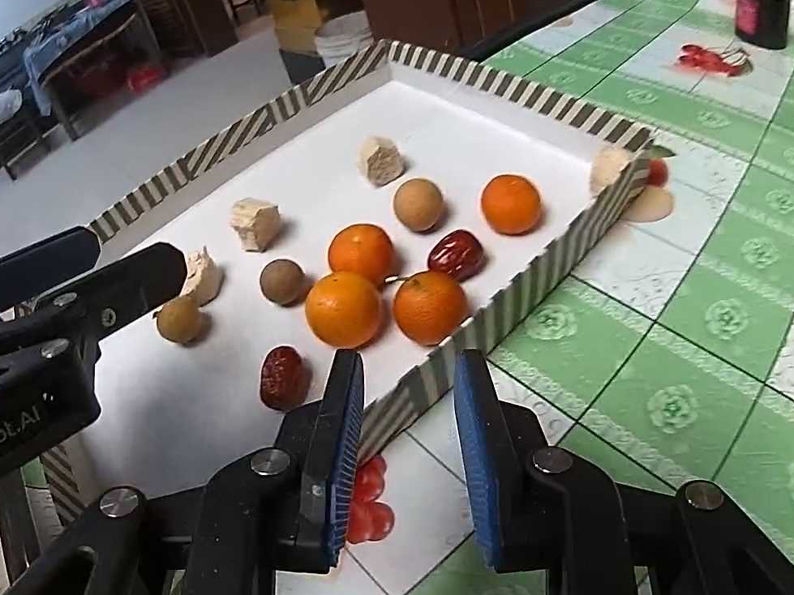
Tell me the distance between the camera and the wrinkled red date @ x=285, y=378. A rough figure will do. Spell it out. Twenty centimetres.
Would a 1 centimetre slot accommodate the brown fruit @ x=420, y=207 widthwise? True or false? False.
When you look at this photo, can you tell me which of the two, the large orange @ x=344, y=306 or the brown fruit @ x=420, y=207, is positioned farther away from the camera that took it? The brown fruit.
